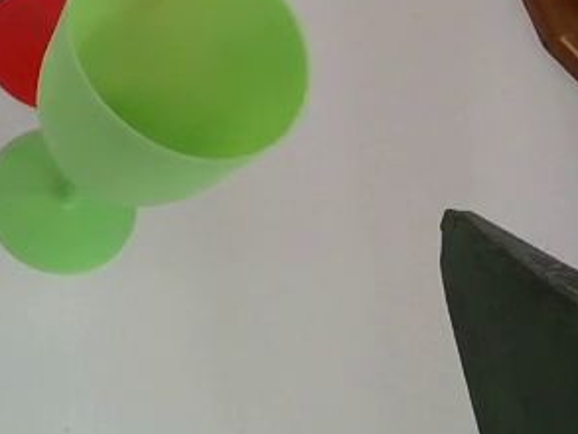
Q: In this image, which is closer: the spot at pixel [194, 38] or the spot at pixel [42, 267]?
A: the spot at pixel [194, 38]
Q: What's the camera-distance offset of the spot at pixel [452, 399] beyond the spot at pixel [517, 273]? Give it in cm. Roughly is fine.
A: approximately 33 centimeters
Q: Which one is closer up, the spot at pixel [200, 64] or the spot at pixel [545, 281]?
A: the spot at pixel [545, 281]
